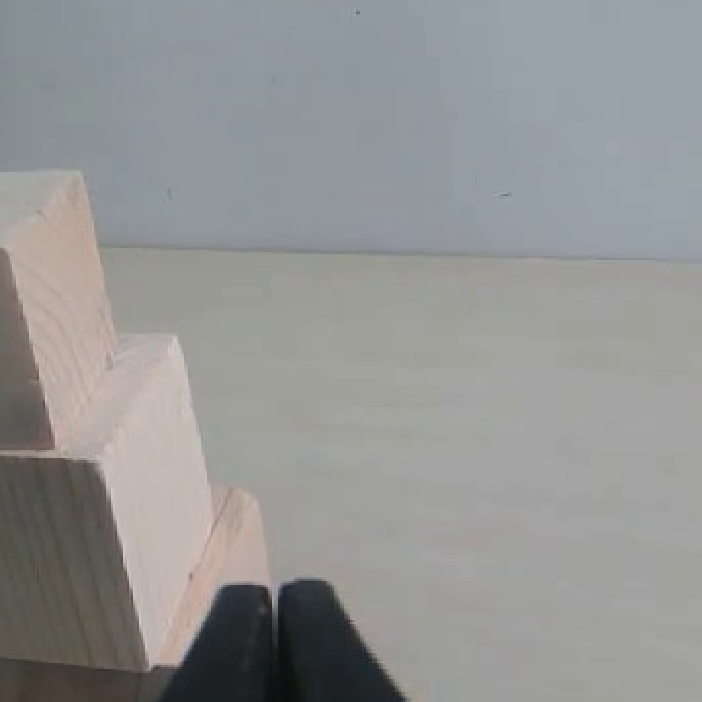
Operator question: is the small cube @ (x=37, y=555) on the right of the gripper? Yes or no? No
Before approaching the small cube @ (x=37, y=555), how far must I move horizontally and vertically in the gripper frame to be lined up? Left by 4.1 centimetres, down by 2.2 centimetres
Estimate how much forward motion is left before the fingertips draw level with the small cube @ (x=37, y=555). 6.2 centimetres
